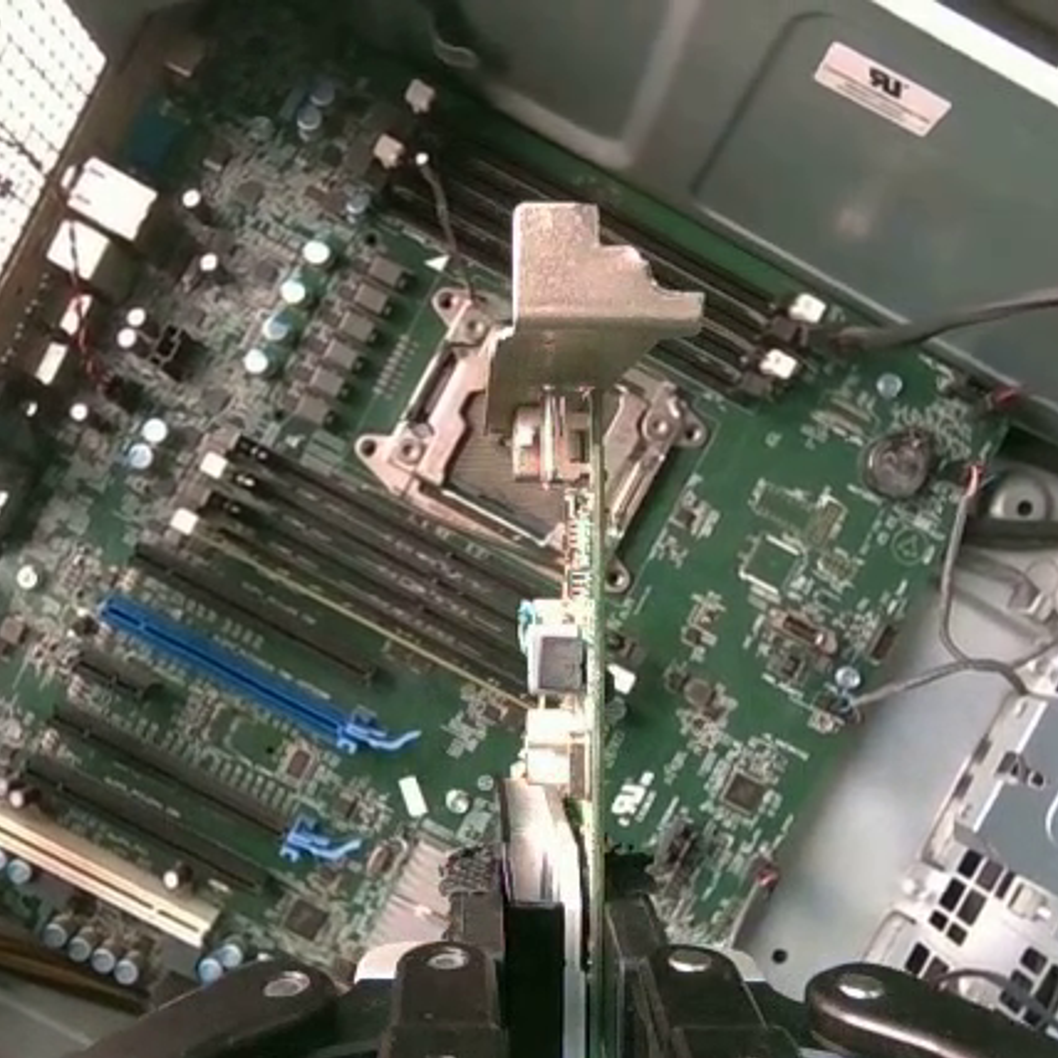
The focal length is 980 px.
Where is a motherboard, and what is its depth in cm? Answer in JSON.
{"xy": [224, 732], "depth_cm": 33.3}
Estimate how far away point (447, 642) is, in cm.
33.0
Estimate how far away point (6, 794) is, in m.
0.324
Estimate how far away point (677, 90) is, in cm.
26.7
